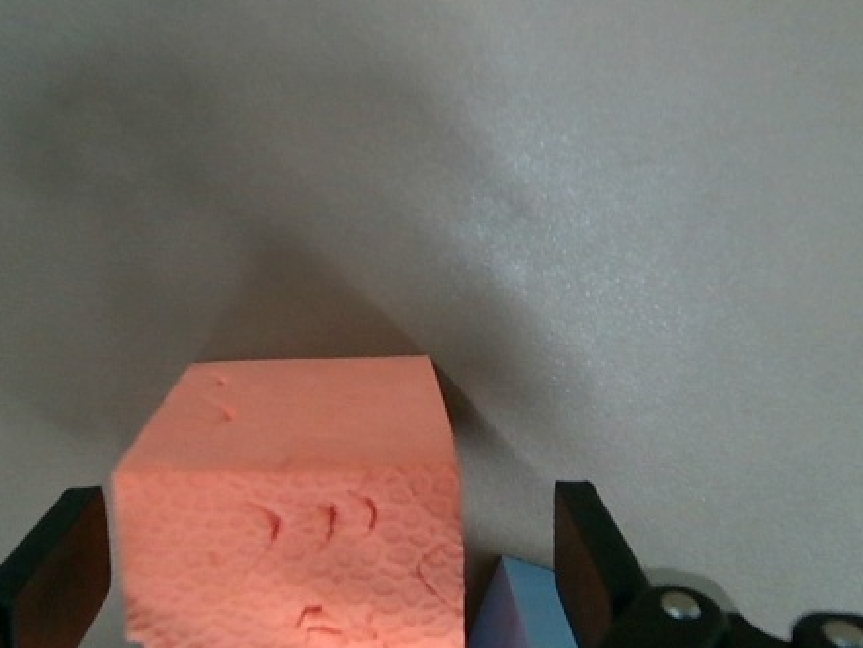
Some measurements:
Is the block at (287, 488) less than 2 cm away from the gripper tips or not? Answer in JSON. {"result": false}
